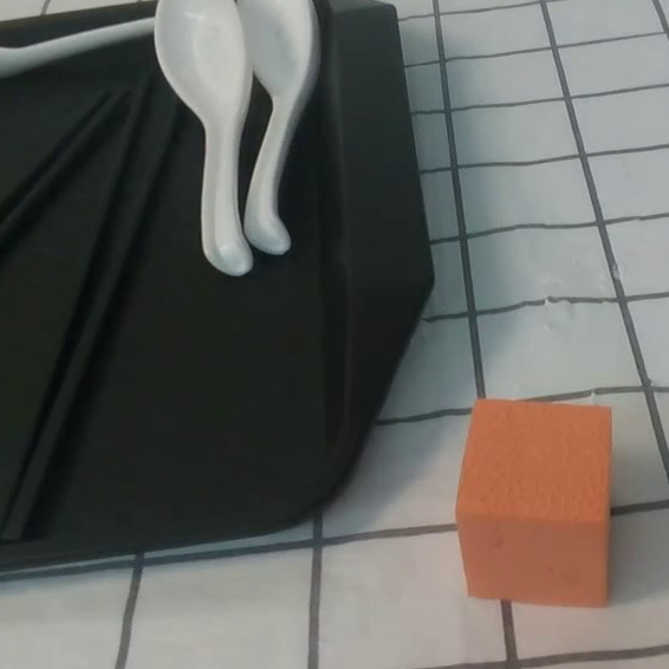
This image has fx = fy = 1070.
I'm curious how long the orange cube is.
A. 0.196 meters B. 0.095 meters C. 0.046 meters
C
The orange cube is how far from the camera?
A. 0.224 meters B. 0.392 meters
A
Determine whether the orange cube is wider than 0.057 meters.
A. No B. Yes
A
